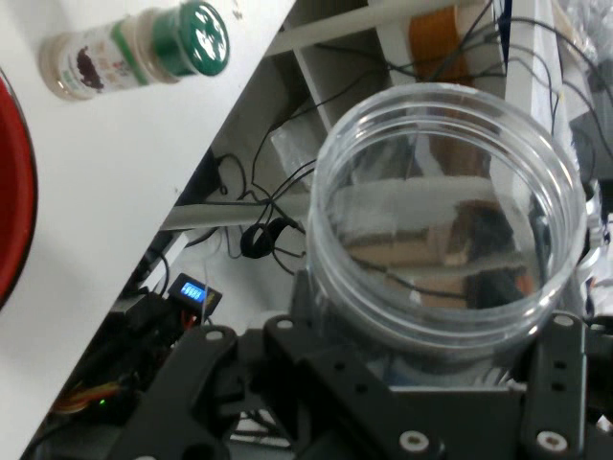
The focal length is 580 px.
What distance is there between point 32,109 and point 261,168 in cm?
116.7

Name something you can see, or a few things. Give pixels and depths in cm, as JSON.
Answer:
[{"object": "red dish", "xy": [11, 192], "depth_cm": 24.5}]

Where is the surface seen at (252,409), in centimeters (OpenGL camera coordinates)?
(-1.3, -4.4, -14.1)

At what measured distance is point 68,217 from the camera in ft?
1.089

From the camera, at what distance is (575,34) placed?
1.434 meters

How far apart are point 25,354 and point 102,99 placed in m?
0.156

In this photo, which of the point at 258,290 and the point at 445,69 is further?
the point at 258,290

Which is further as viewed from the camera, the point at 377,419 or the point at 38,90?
the point at 38,90

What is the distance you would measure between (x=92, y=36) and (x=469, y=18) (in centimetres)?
98.0

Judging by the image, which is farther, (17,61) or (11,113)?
(17,61)

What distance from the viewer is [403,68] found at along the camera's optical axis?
119.2 centimetres

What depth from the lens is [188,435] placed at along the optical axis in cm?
10.4

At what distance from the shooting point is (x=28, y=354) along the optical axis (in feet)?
1.004

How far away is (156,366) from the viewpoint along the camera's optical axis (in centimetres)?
68.4

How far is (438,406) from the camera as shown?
0.114 metres

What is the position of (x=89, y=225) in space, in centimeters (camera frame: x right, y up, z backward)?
(-12.9, 0.2, -34.5)

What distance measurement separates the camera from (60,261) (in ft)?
1.070

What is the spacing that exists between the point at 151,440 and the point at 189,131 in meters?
0.350
